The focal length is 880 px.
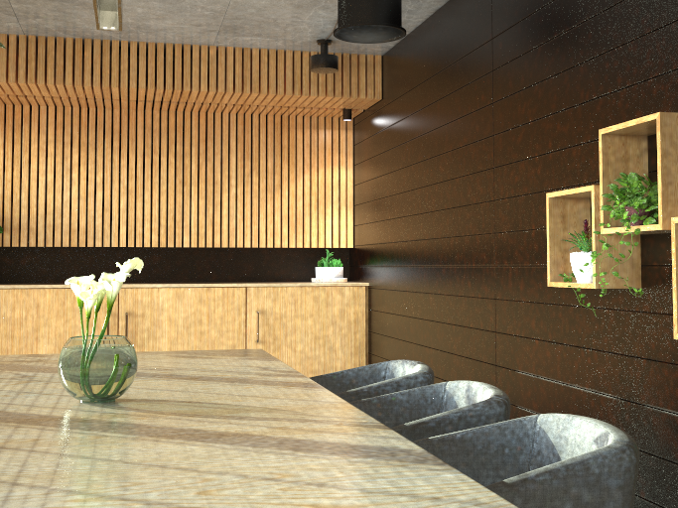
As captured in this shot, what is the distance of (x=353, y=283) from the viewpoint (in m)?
8.95

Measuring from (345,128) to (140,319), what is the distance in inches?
123

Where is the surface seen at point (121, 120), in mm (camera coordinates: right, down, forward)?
(-2242, -1378, 9039)

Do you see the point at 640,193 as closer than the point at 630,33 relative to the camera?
Yes

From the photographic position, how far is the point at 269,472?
2198 mm

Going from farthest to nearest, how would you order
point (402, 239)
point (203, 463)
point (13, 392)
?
point (402, 239)
point (13, 392)
point (203, 463)

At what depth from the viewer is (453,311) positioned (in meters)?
6.65

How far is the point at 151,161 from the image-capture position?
930cm

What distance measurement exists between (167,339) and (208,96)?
2369 mm

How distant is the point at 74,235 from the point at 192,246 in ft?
3.86

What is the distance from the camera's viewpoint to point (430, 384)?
4.32 metres

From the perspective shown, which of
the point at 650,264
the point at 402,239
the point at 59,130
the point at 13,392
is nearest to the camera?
the point at 13,392

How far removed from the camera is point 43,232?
8849 mm

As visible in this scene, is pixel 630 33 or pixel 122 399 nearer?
pixel 122 399

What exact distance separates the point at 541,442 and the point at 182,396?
1.39 metres

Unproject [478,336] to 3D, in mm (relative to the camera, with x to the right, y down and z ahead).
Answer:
(976, 576, 6167)

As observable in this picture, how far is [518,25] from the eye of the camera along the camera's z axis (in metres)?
5.51

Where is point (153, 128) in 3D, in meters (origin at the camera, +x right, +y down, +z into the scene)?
(-1.93, -1.31, 9.11)

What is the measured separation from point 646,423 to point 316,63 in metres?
4.75

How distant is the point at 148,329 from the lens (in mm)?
8486

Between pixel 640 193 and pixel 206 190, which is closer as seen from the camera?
pixel 640 193

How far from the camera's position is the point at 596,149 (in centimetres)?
460

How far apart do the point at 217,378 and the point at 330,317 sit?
16.0ft
